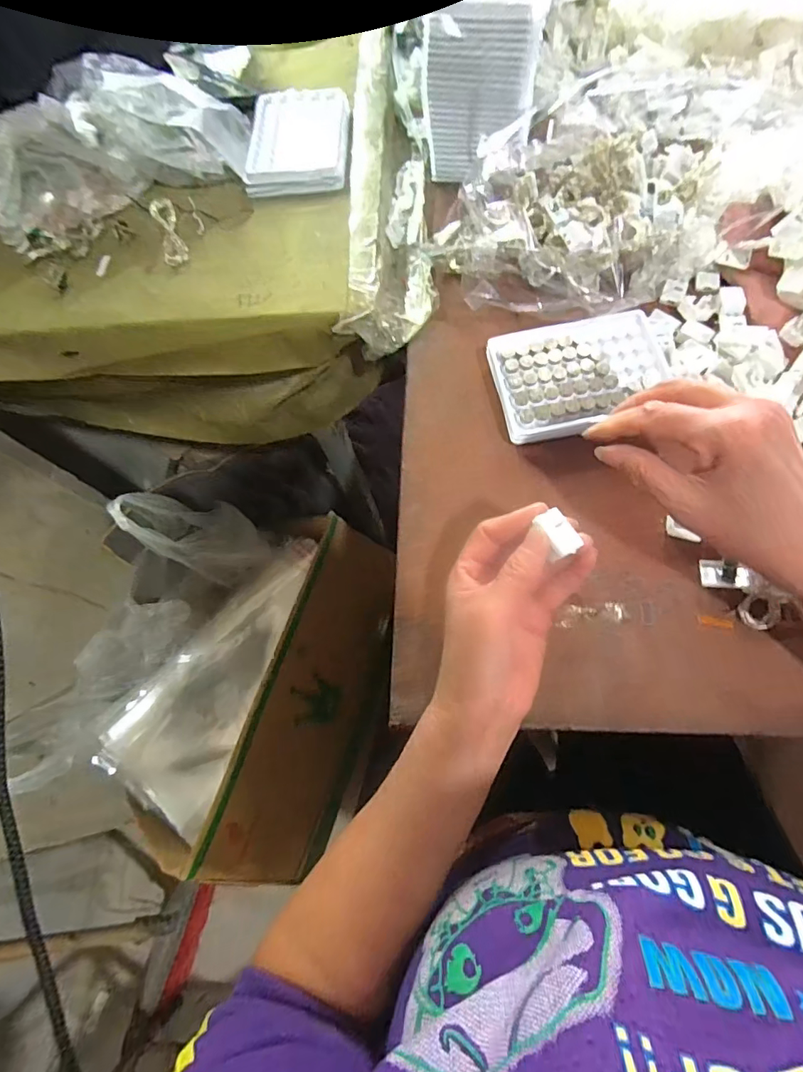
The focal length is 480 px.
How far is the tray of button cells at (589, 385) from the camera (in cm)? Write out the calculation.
Edge pixels: (496, 394), (667, 359)
True size ≈ 13.8 cm
Size in the image = √((667 − 496)² + (394 − 359)²) = 175 px
Distance = focal length × true size ÷ size in the image = 480 × 13.8 ÷ 175 = 37.9 cm
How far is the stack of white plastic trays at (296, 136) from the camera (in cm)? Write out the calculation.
Edge pixels: (296, 89), (296, 196)
True size ≈ 10.5 cm
Size in the image = 196 − 89 = 107 px
Distance = focal length × true size ÷ size in the image = 480 × 10.5 ÷ 107 = 47.1 cm
